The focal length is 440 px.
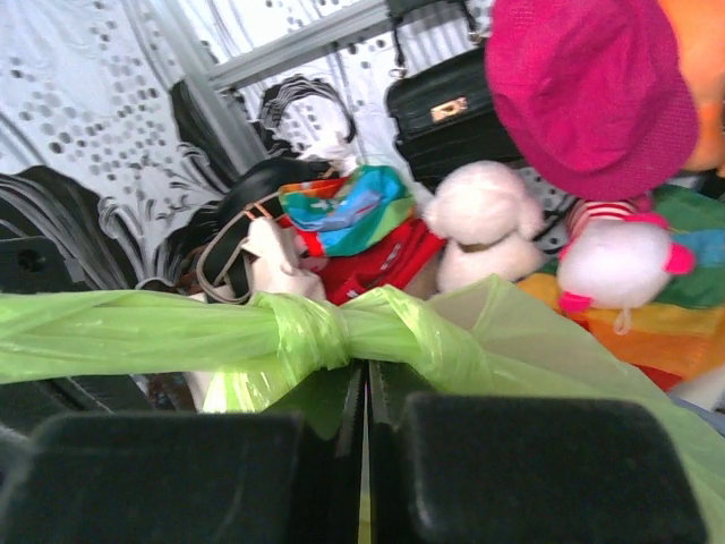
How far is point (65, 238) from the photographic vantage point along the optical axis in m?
0.594

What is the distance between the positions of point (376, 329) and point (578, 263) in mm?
462

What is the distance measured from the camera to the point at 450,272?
2.053ft

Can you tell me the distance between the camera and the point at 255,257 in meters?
0.661

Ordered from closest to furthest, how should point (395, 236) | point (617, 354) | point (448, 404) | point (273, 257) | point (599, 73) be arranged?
point (448, 404) → point (599, 73) → point (617, 354) → point (273, 257) → point (395, 236)

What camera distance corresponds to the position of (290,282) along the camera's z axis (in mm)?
559

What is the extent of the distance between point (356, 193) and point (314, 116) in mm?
160

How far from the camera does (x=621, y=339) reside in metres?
0.464

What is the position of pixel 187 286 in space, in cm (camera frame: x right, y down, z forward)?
(-29.0, 1.3, 71.9)

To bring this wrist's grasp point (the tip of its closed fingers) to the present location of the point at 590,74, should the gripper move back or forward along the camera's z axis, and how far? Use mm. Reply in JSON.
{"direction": "forward", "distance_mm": 250}

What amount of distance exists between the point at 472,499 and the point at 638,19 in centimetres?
47.7

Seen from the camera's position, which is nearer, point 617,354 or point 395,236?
point 617,354

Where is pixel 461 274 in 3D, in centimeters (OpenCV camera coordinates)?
(13.5, -0.5, 61.2)

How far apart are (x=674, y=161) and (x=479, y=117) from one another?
214mm

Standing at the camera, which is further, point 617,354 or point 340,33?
point 340,33

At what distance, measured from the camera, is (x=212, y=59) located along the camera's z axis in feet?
2.412

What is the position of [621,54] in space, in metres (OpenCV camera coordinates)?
(0.227, -0.197, 0.384)

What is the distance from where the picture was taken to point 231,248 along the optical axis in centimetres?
64.5

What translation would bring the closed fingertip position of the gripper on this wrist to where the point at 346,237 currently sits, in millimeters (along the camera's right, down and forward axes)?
(-26, -77, 480)

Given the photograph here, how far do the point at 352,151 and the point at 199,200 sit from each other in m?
0.282

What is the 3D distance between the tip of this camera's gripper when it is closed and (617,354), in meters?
0.404

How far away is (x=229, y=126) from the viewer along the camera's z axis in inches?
31.29

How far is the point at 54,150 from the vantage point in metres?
0.581

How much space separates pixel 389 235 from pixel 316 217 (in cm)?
11.1

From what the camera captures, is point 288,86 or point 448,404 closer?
point 448,404

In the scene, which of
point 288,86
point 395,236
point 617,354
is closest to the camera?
point 617,354

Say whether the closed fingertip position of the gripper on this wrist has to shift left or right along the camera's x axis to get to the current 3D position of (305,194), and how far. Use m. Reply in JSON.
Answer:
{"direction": "left", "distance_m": 0.091}
